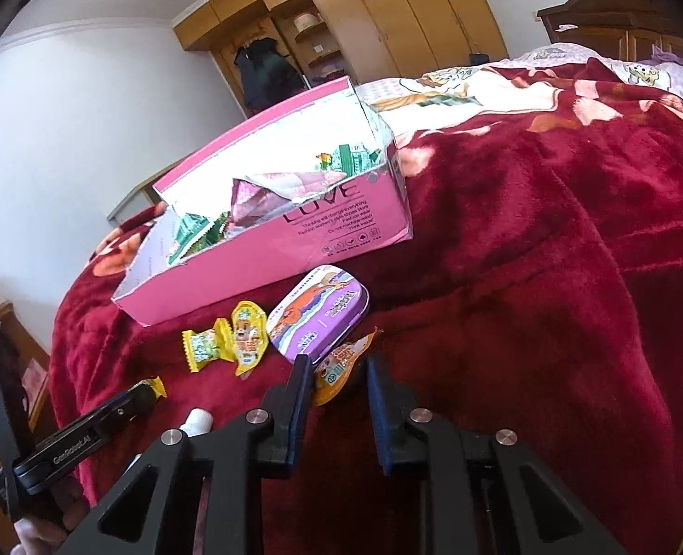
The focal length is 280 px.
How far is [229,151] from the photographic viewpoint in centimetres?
27.7

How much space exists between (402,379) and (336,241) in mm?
89

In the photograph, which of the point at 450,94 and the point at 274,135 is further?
the point at 450,94

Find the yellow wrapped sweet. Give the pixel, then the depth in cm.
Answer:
(205, 349), 18.2 cm

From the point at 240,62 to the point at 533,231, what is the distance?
3687 mm

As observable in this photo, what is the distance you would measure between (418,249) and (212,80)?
11.789 ft

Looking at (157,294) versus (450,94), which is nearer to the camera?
(157,294)

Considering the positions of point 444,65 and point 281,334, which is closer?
point 281,334

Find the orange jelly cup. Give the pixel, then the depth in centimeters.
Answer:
[340, 367], 11.6 centimeters

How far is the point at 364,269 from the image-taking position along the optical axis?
0.173 metres

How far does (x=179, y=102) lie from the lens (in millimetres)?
1943

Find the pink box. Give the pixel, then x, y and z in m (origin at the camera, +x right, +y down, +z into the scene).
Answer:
(294, 247), at (-0.028, -0.018, 0.171)

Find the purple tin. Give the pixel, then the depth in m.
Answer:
[320,314], 0.151 m

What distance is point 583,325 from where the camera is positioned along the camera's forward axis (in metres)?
0.076

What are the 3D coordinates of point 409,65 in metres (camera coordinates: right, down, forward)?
(0.646, -2.044, 2.099)

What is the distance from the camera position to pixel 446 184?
0.180 meters

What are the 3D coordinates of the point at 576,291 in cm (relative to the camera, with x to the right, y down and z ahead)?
(9.5, 0.4, 8.5)

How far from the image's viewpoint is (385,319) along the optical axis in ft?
0.492

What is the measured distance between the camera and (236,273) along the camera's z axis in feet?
0.607

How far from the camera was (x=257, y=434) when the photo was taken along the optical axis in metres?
0.070

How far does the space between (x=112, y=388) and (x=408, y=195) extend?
13.49 inches

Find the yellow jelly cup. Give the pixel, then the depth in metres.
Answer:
(248, 337), 0.172 metres
